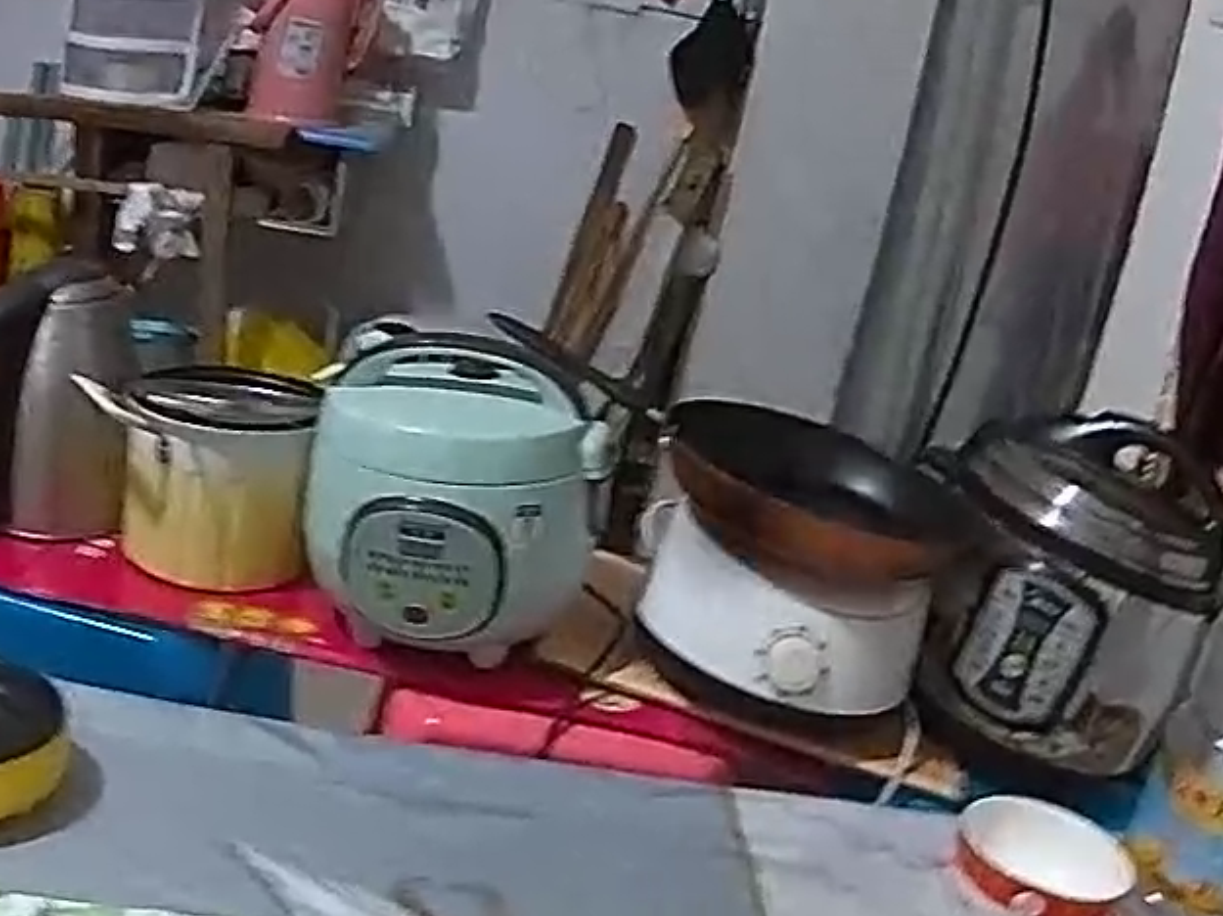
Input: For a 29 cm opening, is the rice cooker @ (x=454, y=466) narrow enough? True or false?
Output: true
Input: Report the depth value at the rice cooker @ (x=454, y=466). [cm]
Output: It's about 81 cm away.
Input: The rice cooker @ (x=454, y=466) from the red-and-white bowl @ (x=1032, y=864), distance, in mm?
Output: About 457 mm.
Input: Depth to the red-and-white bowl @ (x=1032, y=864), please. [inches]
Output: 26 in or so.
